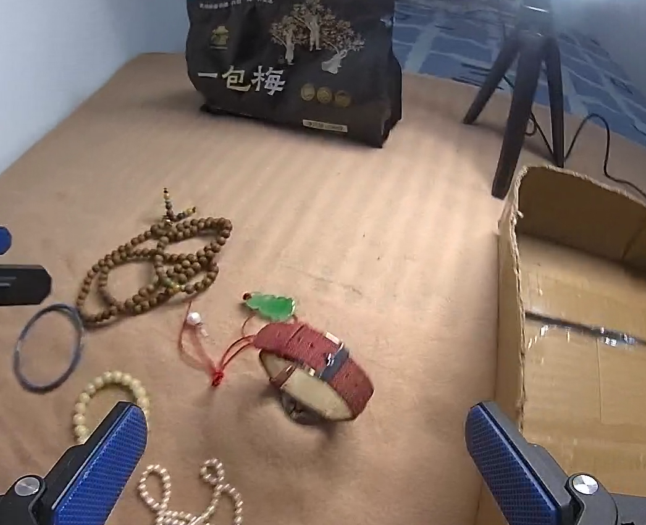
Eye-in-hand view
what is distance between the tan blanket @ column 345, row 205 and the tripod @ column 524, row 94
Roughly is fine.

19 centimetres

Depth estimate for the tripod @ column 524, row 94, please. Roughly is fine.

27 centimetres

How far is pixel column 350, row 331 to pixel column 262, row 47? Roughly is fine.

29 centimetres

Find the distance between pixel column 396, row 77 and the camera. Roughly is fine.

33 centimetres

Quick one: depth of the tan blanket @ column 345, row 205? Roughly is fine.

30 centimetres

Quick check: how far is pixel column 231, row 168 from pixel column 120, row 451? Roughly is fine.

29 centimetres

